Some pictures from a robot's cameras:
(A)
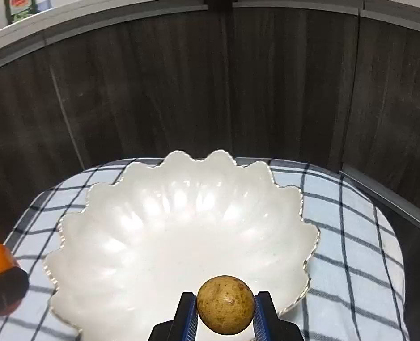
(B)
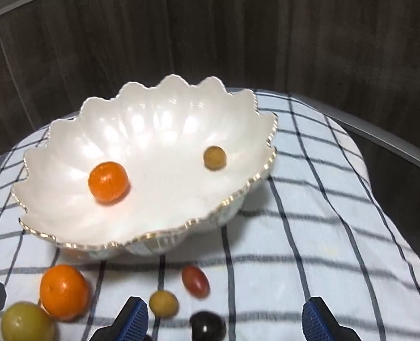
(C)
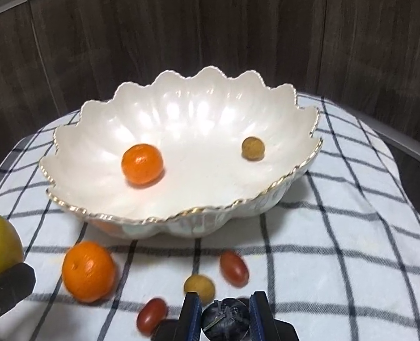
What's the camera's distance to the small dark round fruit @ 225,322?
Approx. 99 millimeters.
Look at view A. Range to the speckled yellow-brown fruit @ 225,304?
Approx. 100 millimeters.
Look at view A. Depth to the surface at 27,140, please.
Approx. 517 millimeters.
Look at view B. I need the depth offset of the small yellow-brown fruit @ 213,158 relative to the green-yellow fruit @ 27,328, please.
Approx. 155 millimeters.
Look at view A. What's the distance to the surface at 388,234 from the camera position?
Approx. 312 millimeters.
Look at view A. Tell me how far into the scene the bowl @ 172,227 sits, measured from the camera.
Approx. 355 millimeters.
